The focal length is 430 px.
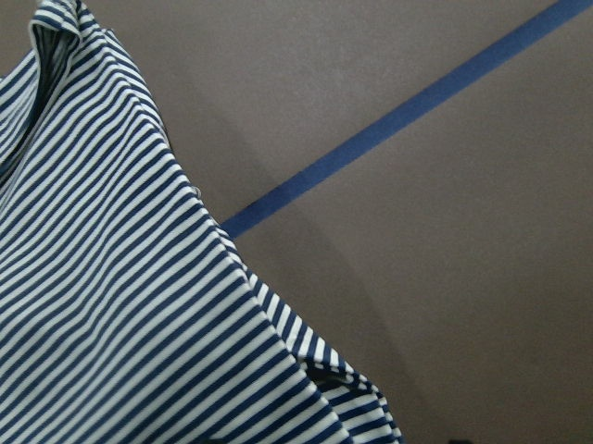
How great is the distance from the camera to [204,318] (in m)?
0.150

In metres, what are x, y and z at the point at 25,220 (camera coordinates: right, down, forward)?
(-0.127, 0.000, 0.199)

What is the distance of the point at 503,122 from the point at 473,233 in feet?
0.164

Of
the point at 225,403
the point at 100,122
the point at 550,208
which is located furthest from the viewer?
the point at 100,122

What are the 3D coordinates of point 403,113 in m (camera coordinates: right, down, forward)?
(0.047, -0.048, 0.192)

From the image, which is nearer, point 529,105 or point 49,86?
point 529,105

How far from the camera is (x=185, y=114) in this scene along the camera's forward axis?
0.219 metres

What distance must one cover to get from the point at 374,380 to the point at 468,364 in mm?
37

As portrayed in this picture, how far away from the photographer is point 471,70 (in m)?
0.189

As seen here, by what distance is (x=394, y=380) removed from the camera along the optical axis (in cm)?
17.2

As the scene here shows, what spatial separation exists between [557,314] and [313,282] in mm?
95

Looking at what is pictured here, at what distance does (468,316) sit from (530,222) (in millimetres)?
45

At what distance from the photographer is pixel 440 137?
0.613 ft

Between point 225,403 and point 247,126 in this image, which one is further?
point 247,126

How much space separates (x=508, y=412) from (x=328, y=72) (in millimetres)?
163

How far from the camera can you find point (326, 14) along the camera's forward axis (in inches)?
8.36

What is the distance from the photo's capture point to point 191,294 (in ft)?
0.502

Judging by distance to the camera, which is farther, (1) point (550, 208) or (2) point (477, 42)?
(2) point (477, 42)

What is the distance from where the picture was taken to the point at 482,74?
188 mm

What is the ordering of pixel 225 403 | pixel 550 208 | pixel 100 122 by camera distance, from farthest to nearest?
pixel 100 122 > pixel 550 208 > pixel 225 403

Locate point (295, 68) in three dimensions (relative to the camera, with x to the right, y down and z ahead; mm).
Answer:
(-1, -75, 210)

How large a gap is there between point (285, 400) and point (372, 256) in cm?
7.0

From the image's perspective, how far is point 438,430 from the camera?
0.164 metres
